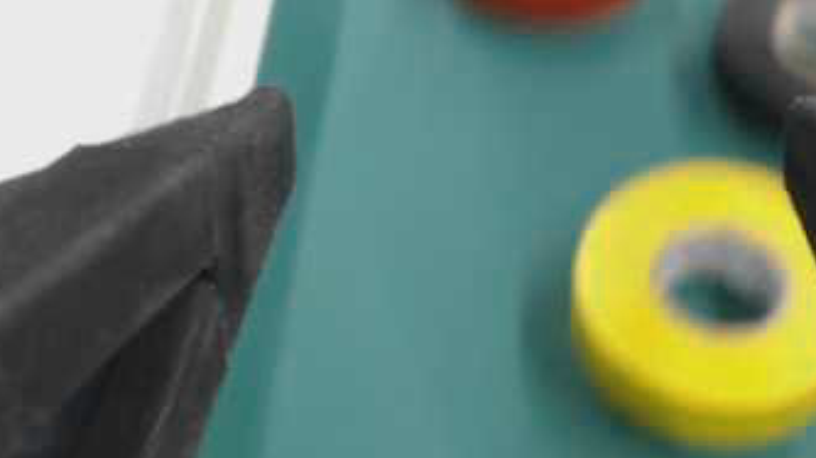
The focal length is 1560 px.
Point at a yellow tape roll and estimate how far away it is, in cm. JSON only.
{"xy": [724, 380], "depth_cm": 37.6}
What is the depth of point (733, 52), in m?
0.462
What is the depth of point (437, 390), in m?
0.390
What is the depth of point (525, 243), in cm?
42.4
